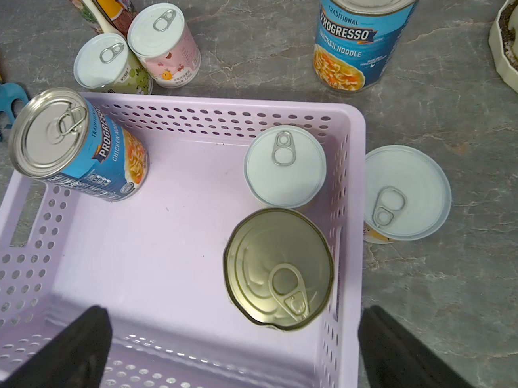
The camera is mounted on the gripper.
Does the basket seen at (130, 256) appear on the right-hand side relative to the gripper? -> no
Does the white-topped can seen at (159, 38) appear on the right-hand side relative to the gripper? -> no
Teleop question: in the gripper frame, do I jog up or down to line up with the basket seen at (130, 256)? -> down
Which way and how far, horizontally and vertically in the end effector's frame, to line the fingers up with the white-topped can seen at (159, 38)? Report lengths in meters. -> 0.088 meters to the left, 0.079 meters up
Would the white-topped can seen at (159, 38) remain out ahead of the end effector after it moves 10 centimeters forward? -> yes
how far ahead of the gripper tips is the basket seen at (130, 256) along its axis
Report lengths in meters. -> ~0.176 meters
